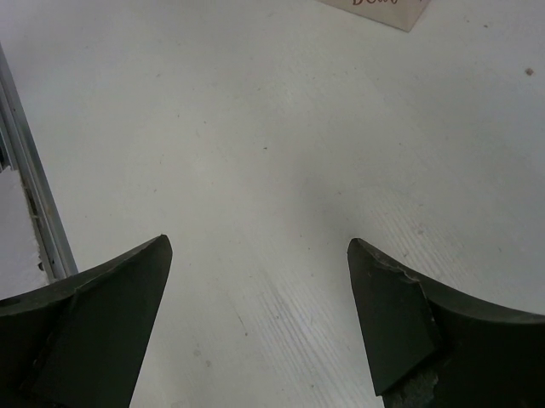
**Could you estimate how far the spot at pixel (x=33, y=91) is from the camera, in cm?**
Its depth is about 47.9 cm.

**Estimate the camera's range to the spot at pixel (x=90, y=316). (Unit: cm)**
It's about 8.6 cm away.

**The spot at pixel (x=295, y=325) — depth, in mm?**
It's roughly 295 mm from the lens.

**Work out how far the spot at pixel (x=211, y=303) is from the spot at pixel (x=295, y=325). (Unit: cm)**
Just about 8.7 cm.

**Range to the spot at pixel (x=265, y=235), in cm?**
Around 32.0 cm.

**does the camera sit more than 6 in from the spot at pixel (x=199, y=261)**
Yes

